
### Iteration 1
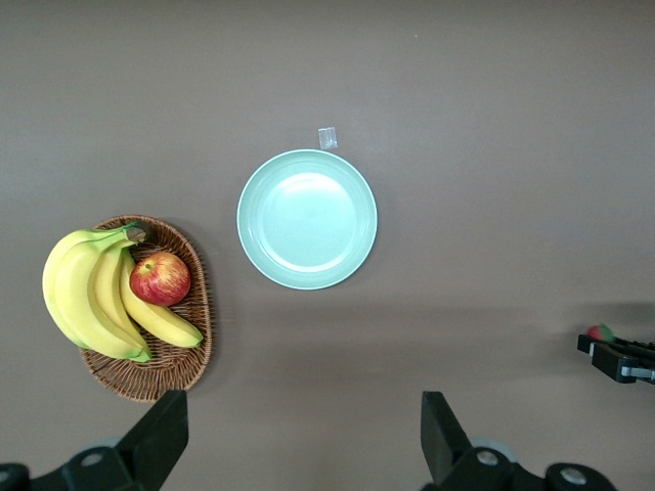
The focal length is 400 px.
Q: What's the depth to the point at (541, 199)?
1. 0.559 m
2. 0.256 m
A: 1. 0.559 m

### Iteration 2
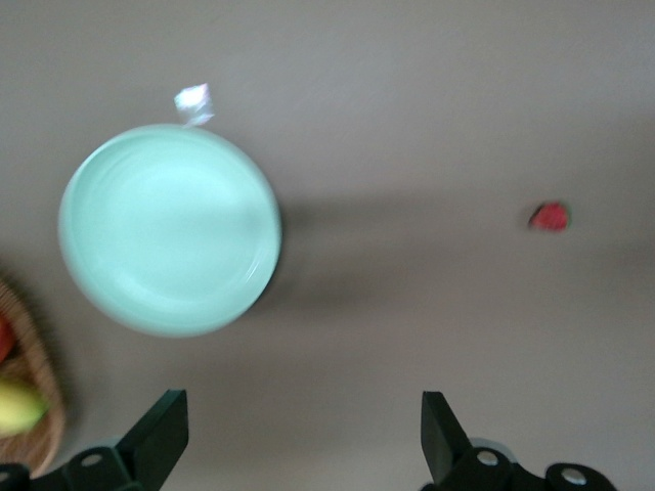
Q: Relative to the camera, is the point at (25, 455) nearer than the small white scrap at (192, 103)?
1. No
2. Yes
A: 1. No
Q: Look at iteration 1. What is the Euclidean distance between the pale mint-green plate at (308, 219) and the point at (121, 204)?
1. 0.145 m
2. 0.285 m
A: 2. 0.285 m

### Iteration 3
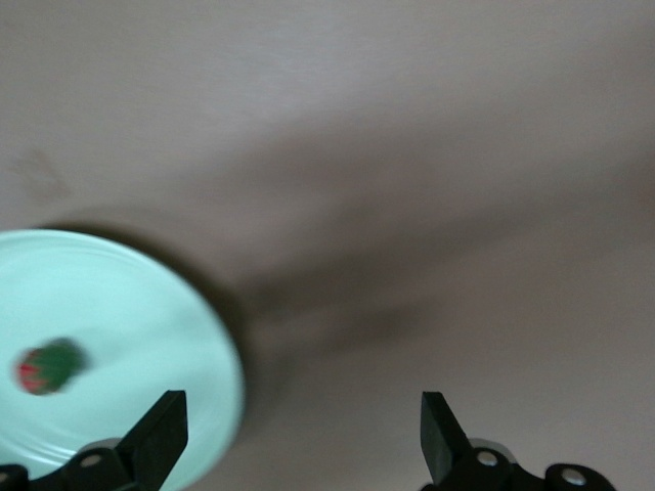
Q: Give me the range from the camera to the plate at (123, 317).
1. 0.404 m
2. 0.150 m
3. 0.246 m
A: 3. 0.246 m
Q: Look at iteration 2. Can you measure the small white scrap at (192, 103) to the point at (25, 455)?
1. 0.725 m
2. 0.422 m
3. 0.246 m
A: 2. 0.422 m
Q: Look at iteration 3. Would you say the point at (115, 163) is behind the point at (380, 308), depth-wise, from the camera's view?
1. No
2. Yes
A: 1. No
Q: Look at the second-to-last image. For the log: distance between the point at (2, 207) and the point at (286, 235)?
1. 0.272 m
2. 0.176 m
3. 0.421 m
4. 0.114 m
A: 1. 0.272 m
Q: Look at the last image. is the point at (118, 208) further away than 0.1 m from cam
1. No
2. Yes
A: 2. Yes
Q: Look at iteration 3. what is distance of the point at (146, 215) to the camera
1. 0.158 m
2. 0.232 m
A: 2. 0.232 m
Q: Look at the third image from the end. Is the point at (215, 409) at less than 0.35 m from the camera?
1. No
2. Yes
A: 1. No
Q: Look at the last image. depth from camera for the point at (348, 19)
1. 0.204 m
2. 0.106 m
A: 1. 0.204 m
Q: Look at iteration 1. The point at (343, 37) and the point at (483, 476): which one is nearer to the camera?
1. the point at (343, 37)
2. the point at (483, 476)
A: 2. the point at (483, 476)
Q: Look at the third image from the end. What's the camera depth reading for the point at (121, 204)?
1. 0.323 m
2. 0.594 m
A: 2. 0.594 m
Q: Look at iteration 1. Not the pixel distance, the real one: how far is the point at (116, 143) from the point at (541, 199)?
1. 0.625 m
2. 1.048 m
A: 1. 0.625 m
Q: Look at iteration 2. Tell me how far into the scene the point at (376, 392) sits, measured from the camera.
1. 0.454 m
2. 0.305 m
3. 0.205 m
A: 1. 0.454 m
